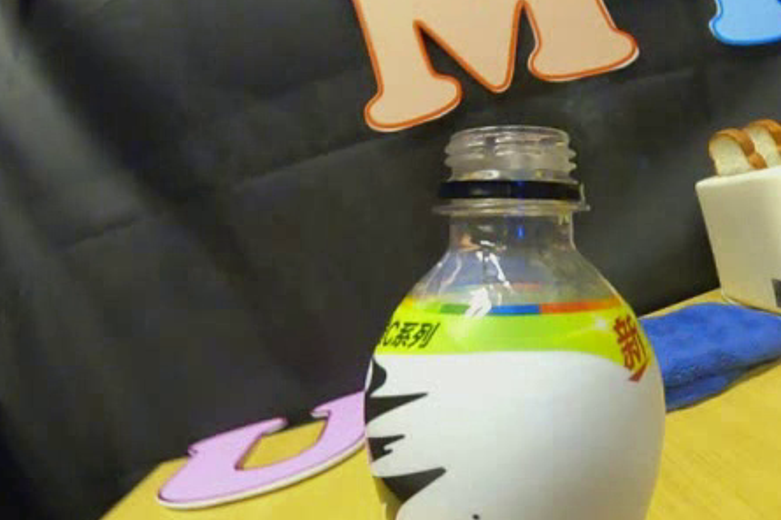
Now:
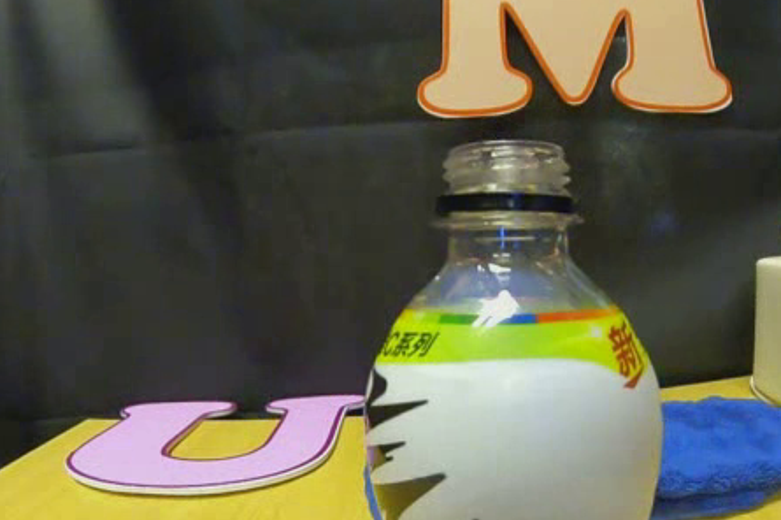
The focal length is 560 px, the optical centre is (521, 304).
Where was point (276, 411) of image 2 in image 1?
[320, 415]
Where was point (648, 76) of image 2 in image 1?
[558, 50]
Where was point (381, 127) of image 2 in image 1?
[344, 151]
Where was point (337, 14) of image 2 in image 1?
[274, 65]
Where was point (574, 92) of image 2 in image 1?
[497, 80]
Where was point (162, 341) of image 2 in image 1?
[209, 377]
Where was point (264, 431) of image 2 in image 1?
[314, 432]
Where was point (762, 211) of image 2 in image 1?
[693, 141]
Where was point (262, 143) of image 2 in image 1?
[245, 189]
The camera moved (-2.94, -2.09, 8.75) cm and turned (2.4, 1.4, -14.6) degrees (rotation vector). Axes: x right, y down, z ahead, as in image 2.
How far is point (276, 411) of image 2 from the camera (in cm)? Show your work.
Same point in image 1: (320, 415)
Lens distortion: too large to triangulate
Depth ≈ 58.8 cm
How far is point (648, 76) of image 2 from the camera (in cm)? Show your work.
Same point in image 1: (558, 50)
Lens distortion: too large to triangulate
Depth ≈ 59.5 cm
